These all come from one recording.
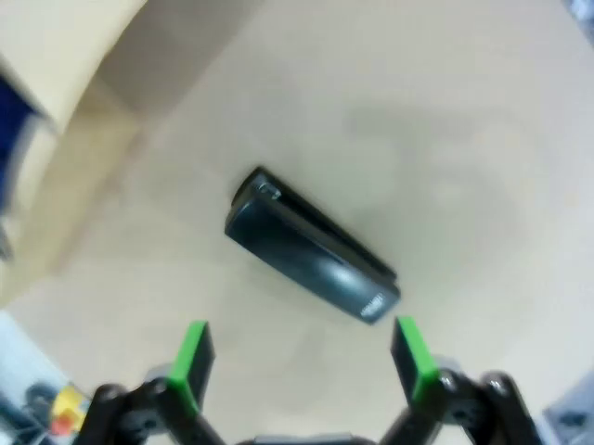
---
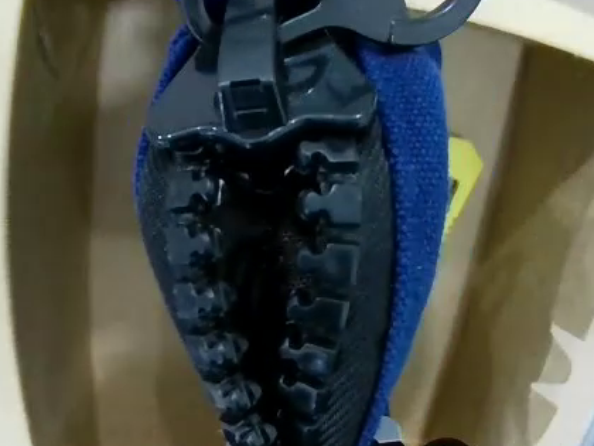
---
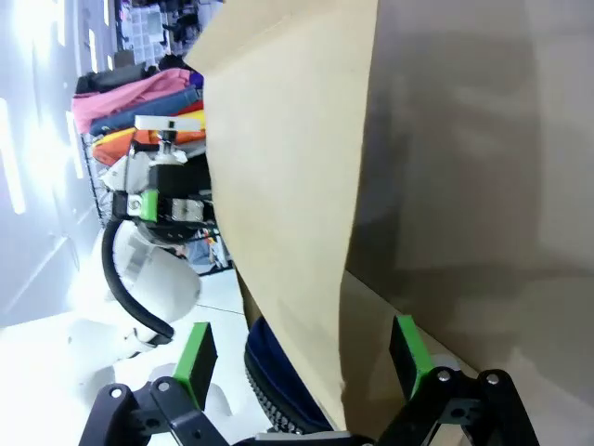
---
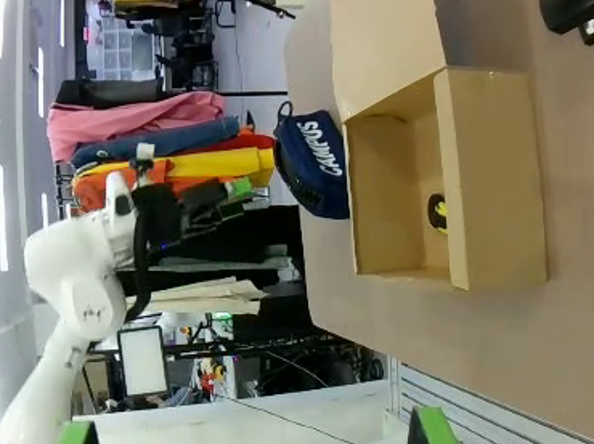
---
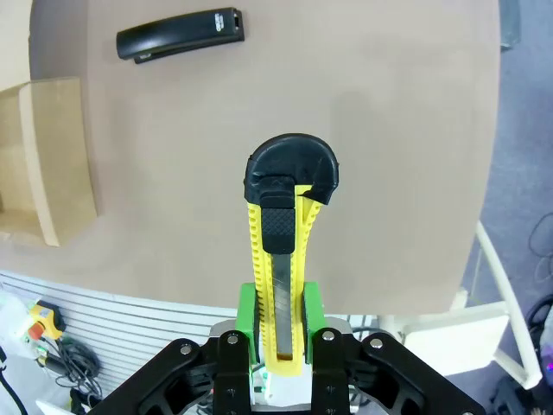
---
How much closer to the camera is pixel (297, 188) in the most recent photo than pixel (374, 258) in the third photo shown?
115 millimetres

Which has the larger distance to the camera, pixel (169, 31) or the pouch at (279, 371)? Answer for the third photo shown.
pixel (169, 31)

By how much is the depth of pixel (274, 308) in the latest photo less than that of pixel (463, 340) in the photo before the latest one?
471 millimetres

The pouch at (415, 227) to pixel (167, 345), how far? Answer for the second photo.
176 millimetres

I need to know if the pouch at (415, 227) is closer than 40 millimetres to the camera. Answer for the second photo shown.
no

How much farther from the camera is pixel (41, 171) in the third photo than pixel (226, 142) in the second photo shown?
2894 millimetres

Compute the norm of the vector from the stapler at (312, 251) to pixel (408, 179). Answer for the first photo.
81 millimetres

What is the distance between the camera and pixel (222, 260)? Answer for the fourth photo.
2091 millimetres

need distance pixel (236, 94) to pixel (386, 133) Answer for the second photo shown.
24 millimetres

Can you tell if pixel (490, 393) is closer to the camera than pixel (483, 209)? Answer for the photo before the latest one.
no

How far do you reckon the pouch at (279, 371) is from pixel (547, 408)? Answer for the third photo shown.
202 millimetres

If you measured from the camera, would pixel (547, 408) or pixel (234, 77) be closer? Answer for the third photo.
pixel (547, 408)

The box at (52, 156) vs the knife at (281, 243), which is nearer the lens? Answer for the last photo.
the knife

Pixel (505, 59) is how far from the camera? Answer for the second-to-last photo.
500 millimetres

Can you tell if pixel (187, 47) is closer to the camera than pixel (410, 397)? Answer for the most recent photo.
no

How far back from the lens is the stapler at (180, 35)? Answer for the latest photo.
236 millimetres

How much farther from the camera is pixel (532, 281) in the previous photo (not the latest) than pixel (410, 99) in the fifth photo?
189 millimetres

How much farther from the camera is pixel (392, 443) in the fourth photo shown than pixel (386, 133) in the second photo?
913 millimetres

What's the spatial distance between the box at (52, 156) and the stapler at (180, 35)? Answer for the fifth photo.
183 millimetres

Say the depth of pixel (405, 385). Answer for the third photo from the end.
111 millimetres

